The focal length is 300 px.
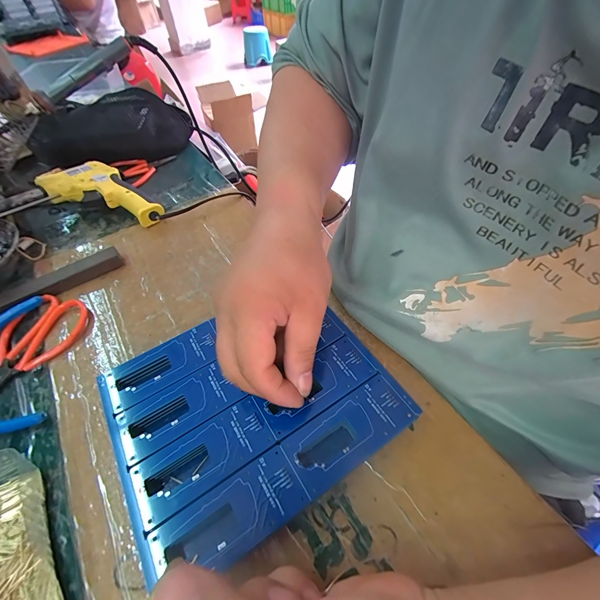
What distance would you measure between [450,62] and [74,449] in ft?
1.209

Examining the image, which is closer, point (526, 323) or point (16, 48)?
point (526, 323)

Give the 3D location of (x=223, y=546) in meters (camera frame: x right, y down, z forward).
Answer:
(-0.044, 0.141, 0.175)

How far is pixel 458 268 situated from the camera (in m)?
0.226

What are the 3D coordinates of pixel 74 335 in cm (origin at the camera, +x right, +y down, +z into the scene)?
(-21.1, 3.4, 28.4)

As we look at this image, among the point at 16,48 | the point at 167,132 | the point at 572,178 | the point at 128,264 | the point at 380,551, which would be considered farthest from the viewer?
the point at 16,48

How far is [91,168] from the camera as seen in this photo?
1.363 ft

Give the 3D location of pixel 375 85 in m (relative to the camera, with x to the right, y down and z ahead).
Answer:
(0.061, -0.174, 0.248)

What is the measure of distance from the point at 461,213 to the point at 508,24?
0.329 feet

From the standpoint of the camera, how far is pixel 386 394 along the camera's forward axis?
22.5 centimetres

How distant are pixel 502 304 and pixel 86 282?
38.7 cm

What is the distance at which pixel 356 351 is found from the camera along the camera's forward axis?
0.248 metres

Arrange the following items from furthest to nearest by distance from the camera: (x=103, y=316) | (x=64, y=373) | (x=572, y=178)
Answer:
(x=103, y=316) > (x=64, y=373) > (x=572, y=178)

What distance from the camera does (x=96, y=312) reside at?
0.304 meters

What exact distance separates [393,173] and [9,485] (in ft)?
1.179

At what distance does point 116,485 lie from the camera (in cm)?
21.2

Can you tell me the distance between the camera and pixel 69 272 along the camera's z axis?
0.320 metres

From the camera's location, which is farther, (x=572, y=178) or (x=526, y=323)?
(x=526, y=323)

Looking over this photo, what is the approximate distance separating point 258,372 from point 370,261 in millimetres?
154

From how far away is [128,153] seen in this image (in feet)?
1.523

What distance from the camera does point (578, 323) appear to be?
0.170 m

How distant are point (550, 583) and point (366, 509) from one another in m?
0.093

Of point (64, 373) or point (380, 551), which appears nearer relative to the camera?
point (380, 551)
